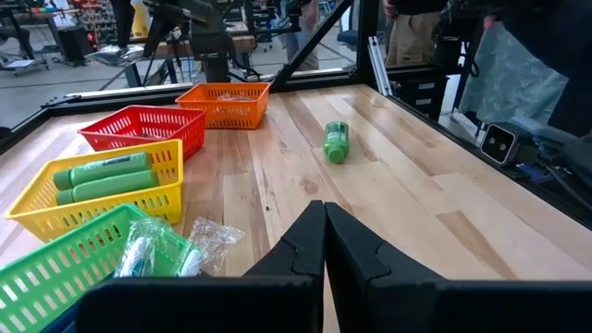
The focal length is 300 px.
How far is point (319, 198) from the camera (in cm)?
41.8
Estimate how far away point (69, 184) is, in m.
0.396
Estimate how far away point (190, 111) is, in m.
0.577
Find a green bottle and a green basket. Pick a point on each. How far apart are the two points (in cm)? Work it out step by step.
Green bottle: at (336, 148), depth ≈ 49.1 cm
Green basket: at (46, 280), depth ≈ 27.1 cm
Offset across the image ≈ 32.2 cm
Depth offset = 49.1 - 27.1 = 22.0 cm
Straight-line distance = sqrt(offset across the image^2 + depth offset^2) = sqrt(32.2^2 + 22.0^2) = 39.0 cm
